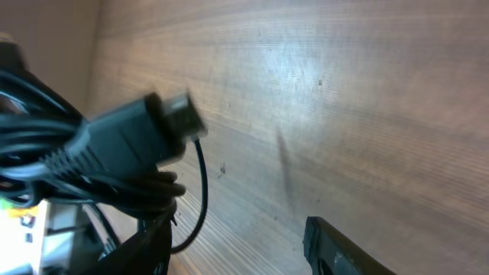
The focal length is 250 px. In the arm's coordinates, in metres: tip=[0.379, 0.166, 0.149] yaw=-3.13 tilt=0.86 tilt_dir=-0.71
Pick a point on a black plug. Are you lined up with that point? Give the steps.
Black plug: at (131, 141)
Where the gripper would land, going straight down: (362, 191)
Offset right in the image ≈ -0.047 m
Offset up in the image ≈ 0.034 m
Image right, in the arm's axes = (cos(yaw), sin(yaw)) = (cos(-3.13), sin(-3.13)) = (-1.000, -0.012)
Image up, in the arm's axes = (-sin(yaw), cos(yaw)) = (0.012, -1.000)
Move = offset right × image right + offset up × image up = -0.047 × (-1.000, -0.012) + 0.034 × (0.012, -1.000) = (0.047, -0.033) m
Target = tip + move = (0.379, 0.166) + (0.047, -0.033) = (0.426, 0.133) m
Distance to move = √(0.047² + (-0.033)²) = 0.057 m
Lined up (within 0.02 m)? 0.057 ≥ 0.02, so no
